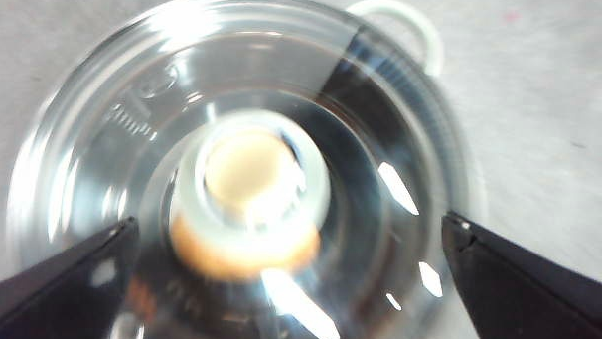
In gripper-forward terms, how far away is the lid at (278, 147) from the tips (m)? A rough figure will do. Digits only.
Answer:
0.06
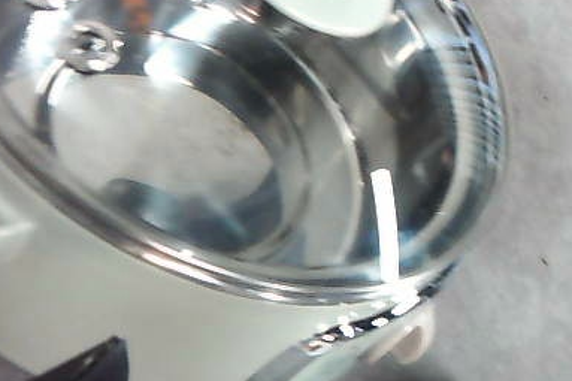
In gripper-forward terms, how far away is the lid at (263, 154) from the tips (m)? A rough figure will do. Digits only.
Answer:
0.27
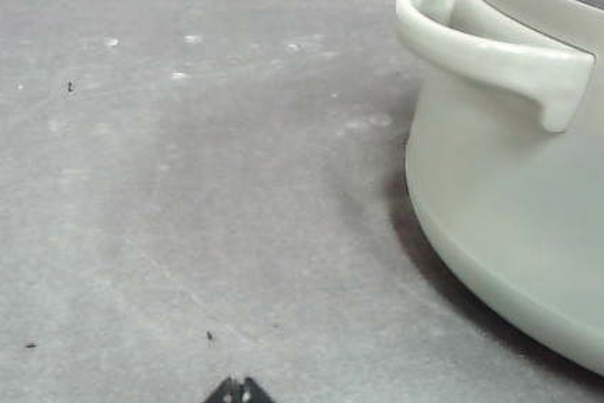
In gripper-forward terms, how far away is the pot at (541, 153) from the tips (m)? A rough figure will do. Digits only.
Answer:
0.09
